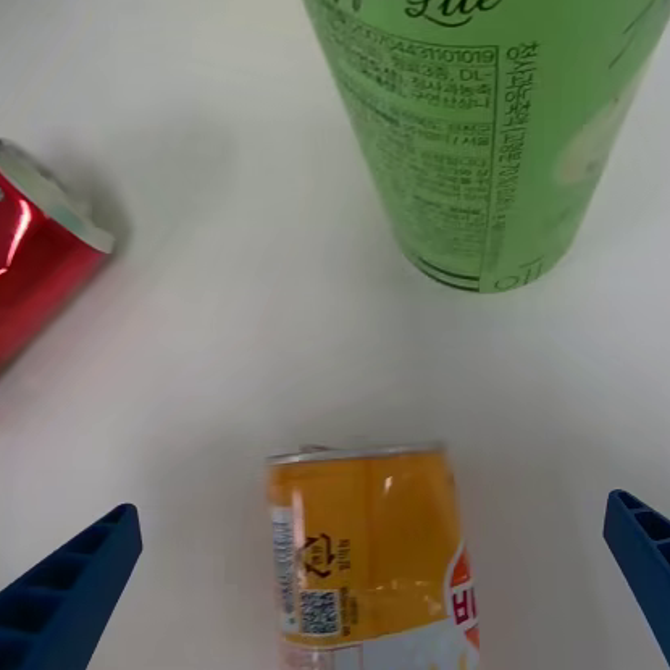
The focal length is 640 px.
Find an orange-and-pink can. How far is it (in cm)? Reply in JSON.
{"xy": [376, 640], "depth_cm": 15.2}
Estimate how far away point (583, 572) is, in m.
0.193
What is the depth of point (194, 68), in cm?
25.0
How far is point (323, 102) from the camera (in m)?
0.238
